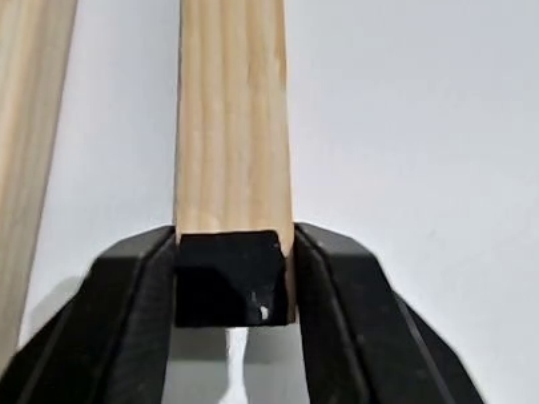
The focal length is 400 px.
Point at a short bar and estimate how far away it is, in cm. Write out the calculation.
Pixel: (232, 67)
Endpoints: (178, 97), (285, 96)
Size in the image = √((285 − 178)² + (97 − 96)²) = 107 px
Real size ≈ 2.8 cm
Distance = focal length × real size ÷ size in the image = 400 × 2.8 ÷ 107 = 10.5 cm
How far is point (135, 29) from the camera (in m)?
0.12
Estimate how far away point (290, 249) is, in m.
0.09
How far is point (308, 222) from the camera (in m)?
0.10
